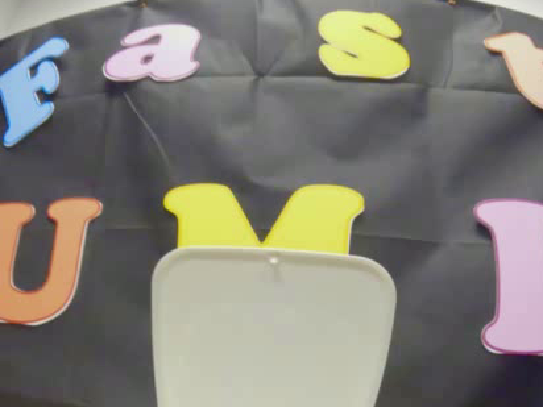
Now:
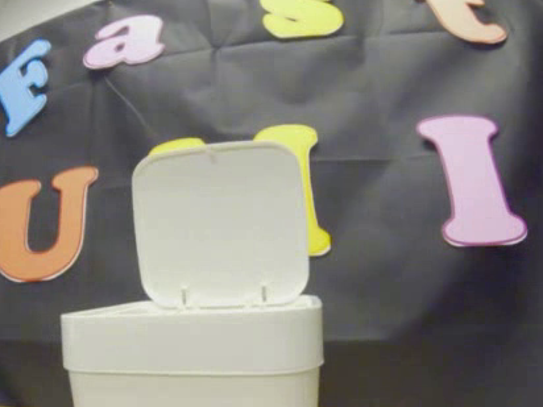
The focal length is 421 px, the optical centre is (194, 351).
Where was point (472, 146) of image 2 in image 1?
[529, 240]
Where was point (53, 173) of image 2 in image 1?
[50, 199]
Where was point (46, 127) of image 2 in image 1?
[49, 141]
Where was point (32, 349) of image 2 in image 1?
[8, 401]
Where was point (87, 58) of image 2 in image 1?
[108, 67]
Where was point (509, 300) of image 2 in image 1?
[528, 406]
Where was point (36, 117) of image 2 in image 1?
[39, 128]
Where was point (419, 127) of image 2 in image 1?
[477, 208]
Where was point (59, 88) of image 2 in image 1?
[71, 98]
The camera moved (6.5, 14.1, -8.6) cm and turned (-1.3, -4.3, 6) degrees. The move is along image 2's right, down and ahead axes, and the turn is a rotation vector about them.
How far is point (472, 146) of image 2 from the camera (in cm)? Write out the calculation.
Match in image 1: (529, 240)
Lens distortion: too large to triangulate
Depth by eye: about 55.9 cm
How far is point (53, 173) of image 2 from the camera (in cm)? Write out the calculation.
Match in image 1: (50, 199)
Lens distortion: too large to triangulate
Depth by eye: about 91.0 cm
